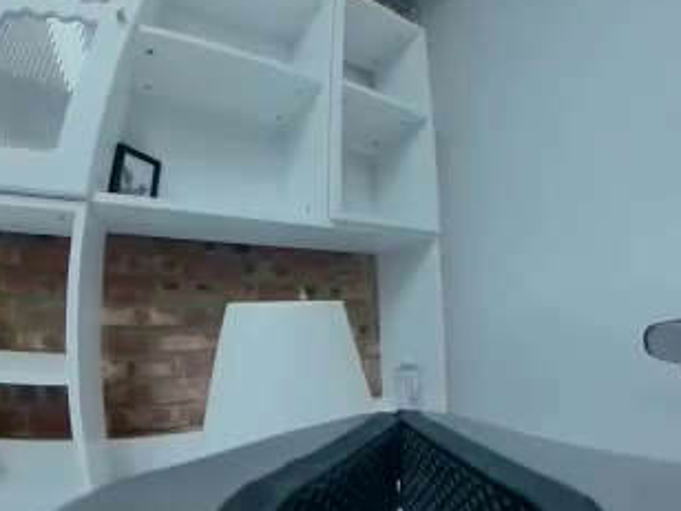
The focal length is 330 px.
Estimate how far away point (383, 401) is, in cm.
89.0
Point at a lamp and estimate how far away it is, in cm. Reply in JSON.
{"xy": [284, 368], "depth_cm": 32.9}
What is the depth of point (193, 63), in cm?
54.9
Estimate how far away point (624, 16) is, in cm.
68.4
